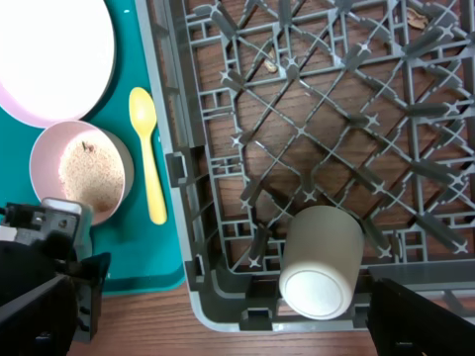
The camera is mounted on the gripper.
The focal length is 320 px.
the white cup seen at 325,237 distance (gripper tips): 195mm
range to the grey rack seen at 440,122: 298mm
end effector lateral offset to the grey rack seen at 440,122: right: 204mm
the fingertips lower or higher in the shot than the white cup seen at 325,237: lower
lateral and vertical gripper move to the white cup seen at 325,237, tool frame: right: 86mm; down: 87mm
